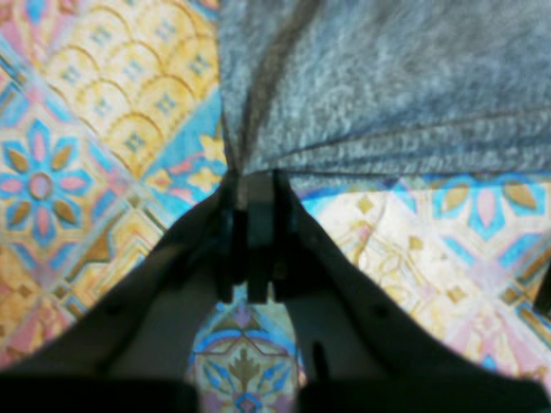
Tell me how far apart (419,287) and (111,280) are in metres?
0.168

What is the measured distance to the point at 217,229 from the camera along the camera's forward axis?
0.087 m

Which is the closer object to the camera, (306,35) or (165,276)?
(165,276)

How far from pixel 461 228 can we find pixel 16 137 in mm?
255

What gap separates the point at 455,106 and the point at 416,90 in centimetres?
2.0

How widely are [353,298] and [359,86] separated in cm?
12.1

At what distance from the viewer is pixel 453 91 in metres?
0.154

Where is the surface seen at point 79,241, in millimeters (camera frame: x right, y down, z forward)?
(-116, 21, 176)

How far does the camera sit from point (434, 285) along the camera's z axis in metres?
0.161

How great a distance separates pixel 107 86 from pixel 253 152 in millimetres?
96

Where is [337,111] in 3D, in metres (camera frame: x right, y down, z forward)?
(0.030, -0.046, 0.155)

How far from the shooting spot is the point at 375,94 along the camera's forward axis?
155mm

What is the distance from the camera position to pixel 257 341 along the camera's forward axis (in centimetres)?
17.1

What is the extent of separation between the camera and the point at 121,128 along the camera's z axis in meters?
0.172

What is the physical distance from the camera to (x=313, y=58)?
0.508ft

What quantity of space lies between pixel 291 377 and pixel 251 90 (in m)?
0.155

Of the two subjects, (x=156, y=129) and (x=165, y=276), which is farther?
(x=156, y=129)

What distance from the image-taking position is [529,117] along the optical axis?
0.490 feet

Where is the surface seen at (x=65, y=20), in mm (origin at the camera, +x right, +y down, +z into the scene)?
(-123, -109, 173)

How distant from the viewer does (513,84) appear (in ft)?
0.503
